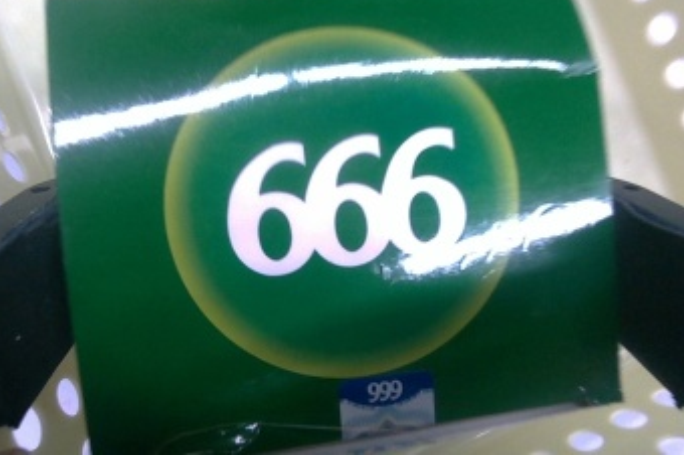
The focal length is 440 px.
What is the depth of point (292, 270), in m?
0.062
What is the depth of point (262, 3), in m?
0.063
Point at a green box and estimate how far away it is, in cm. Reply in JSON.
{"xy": [330, 139], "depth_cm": 6.3}
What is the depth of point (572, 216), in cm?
6.7
